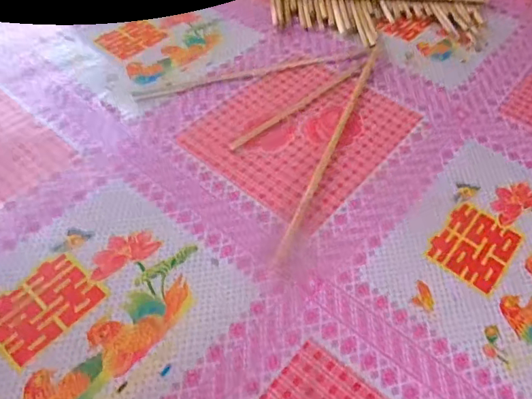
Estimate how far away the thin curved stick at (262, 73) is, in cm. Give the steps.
Edge pixels: (133, 97), (369, 50)
Physical size ≈ 38.1 cm
Size in the image = √((369 − 133)² + (97 − 50)²) = 241 px
Focal length ≈ 480 px
Distance = focal length × physical size ÷ size in the image = 480 × 38.1 ÷ 241 = 75.9 cm
